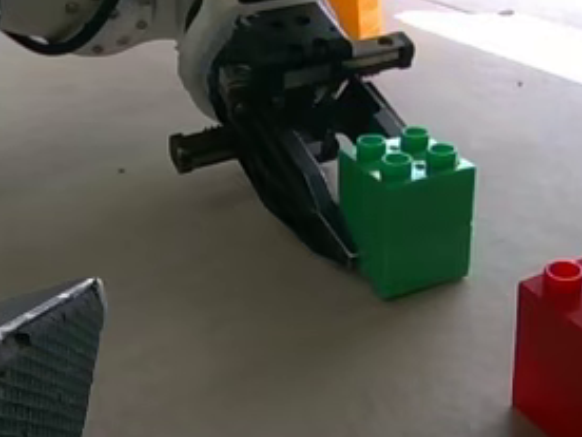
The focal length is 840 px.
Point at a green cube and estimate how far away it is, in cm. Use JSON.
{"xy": [408, 188], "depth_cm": 24.1}
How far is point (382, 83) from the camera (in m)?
0.412
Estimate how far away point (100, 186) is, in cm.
33.5
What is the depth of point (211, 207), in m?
0.314
